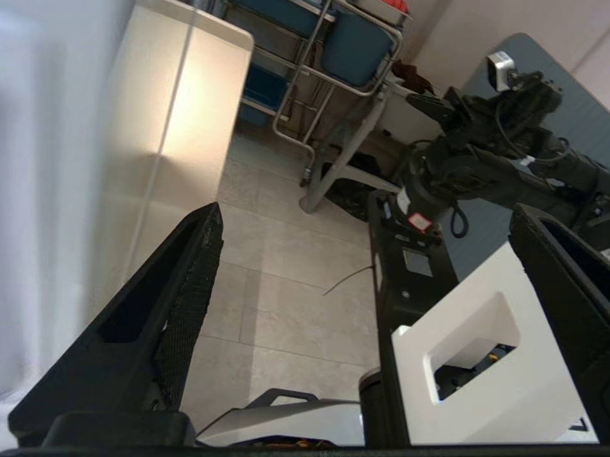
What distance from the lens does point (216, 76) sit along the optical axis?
0.750 m

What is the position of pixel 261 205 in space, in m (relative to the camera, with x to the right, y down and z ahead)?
(-0.213, -0.114, 2.098)

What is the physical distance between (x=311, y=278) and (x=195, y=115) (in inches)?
54.93

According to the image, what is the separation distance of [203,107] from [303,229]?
4.832 feet

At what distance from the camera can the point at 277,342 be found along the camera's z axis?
5.406 feet

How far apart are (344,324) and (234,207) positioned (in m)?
0.752

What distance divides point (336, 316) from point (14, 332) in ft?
5.460

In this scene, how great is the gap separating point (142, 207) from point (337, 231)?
1729 millimetres

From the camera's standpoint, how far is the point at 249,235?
6.343ft

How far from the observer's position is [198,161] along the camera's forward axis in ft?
1.865

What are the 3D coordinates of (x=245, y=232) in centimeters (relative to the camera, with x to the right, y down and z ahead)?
(-27.0, 1.9, 193.6)

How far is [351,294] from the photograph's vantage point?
193.8 cm

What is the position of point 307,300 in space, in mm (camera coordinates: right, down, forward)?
(16, 323, 1858)

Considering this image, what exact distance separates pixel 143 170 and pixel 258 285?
130.1 cm

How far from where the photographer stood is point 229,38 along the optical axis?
84.0cm

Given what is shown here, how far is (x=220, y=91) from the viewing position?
721 millimetres

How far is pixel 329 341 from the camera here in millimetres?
1738

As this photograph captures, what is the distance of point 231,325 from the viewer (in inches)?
62.72
